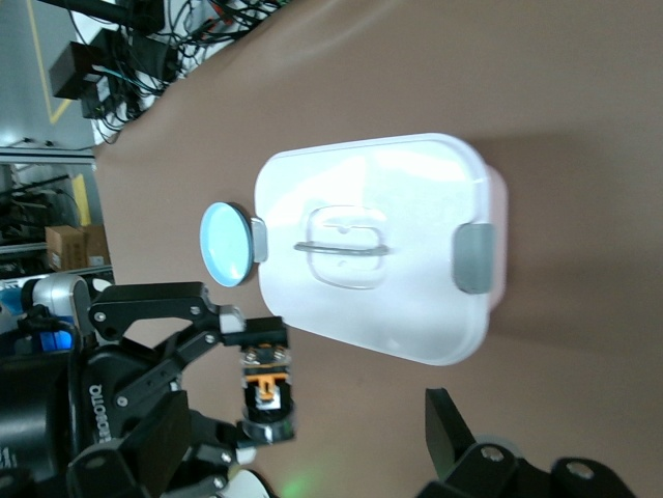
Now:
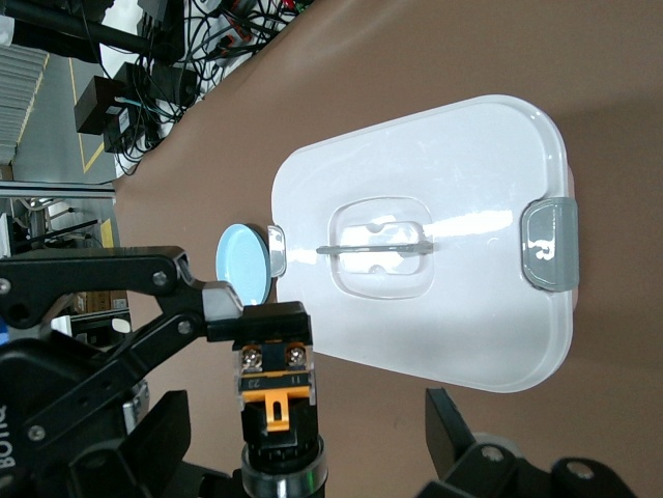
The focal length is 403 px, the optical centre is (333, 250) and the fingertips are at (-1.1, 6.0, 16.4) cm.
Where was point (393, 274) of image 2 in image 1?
[356, 269]
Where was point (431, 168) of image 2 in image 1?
[389, 187]
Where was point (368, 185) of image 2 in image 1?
[339, 194]
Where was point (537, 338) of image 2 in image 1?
[459, 327]
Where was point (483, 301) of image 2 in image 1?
[422, 296]
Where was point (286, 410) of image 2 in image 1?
[272, 387]
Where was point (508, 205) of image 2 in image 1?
[444, 225]
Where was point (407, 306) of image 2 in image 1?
[365, 295]
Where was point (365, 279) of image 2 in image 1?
[334, 271]
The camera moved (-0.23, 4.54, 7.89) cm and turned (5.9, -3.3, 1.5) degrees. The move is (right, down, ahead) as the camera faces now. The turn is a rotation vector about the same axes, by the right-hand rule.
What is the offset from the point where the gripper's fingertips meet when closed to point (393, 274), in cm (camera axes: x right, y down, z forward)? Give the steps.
Match in image 1: (356, 269)
Lens distortion: small
With the camera's turn undone = (356, 269) rotated by (-5.9, 3.3, -1.5) degrees = (381, 310)
Disparity in y = 310 - 274 = 36 px
Pixels from centre = 310 - 250 = 60 px
Depth = (focal length * move down - pixels from centre * move ahead) / disparity = (403 * 4.54 - 60 * 7.89) / 36 = (1829.62 - 473.4) / 36 = 1356.22 / 36 = 37.7 cm
Right of the camera = (x - centre x) * depth / focal length = (393 - 333) * 37.7 / 403 = 5.6 cm
Down from the camera = (y - centre y) * depth / focal length = (274 - 250) * 37.7 / 403 = 2.2 cm
From the fingertips = (right, down, depth) - fingertips = (5.6, 2.2, 37.7) - (-1.1, 6.0, 16.4) = (6.7, -3.8, 21.3) cm
Between the fingers? no
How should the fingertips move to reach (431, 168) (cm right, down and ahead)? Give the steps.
Match in image 1: (389, 187)
Lens distortion: small
With the camera's turn undone = (389, 187) rotated by (-5.9, 3.3, -1.5) degrees = (411, 227)
Disparity in y = 227 - 168 = 59 px
Pixels from centre = 227 - 250 = -23 px
Depth = (focal length * move down - pixels from centre * move ahead) / disparity = (403 * 4.54 - (-23) * 7.89) / 59 = (1829.62 - (-181.47)) / 59 = 2011.09 / 59 = 34.1 cm
Right of the camera = (x - centre x) * depth / focal length = (431 - 333) * 34.1 / 403 = 8.3 cm
Down from the camera = (y - centre y) * depth / focal length = (168 - 250) * 34.1 / 403 = -6.9 cm
From the fingertips = (right, down, depth) - fingertips = (8.3, -6.9, 34.1) - (-1.1, 6.0, 16.4) = (9.4, -12.9, 17.7) cm
Between the fingers? no
